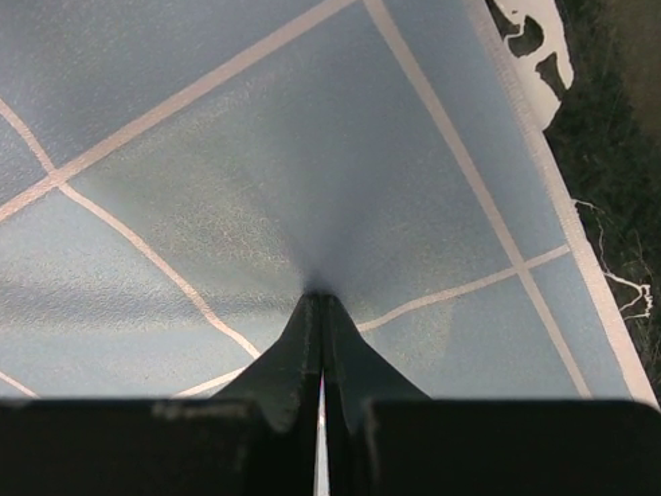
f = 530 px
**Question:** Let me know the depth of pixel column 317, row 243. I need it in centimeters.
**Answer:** 13.6 centimeters

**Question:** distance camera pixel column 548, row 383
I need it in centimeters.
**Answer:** 16.8 centimeters

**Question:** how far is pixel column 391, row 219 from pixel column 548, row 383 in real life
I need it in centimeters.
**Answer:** 8.3 centimeters

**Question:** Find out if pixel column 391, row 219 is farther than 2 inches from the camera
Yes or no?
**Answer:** Yes

